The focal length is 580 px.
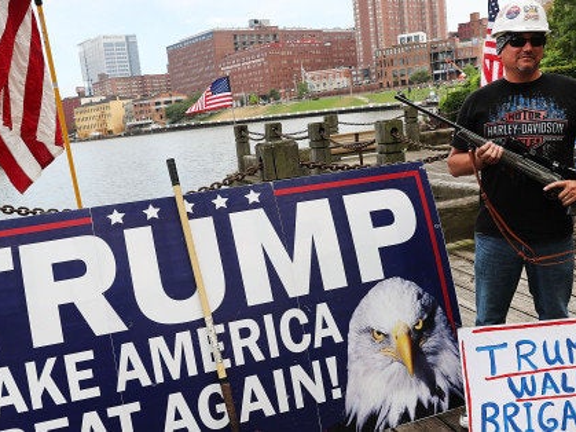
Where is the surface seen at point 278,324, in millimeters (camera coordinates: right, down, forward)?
(-49, 535, 2857)

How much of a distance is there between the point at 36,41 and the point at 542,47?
3588 mm

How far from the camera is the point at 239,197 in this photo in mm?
2949

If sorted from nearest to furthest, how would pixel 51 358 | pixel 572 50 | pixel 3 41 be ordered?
pixel 51 358 < pixel 3 41 < pixel 572 50

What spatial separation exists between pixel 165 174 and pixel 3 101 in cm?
3127

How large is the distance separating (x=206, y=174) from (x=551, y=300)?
84.8ft

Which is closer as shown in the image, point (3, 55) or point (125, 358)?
point (125, 358)

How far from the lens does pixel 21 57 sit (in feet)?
14.1

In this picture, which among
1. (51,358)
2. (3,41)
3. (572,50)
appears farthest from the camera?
(572,50)

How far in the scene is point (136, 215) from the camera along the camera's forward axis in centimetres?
282

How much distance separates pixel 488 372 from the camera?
2.59 metres

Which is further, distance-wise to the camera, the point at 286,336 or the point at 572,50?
the point at 572,50

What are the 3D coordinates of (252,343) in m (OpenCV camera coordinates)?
(-0.18, 0.62, 2.81)

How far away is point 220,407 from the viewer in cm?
275

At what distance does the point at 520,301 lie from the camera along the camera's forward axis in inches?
185

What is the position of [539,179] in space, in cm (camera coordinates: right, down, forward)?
(112, -16, 261)

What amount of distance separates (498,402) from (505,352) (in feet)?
0.72

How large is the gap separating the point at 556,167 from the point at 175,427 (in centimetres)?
212

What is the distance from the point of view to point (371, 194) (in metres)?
3.10

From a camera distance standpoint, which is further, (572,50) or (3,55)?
(572,50)

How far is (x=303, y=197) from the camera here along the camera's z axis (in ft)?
9.87

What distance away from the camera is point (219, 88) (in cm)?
2033

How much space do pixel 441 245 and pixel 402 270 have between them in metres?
0.28
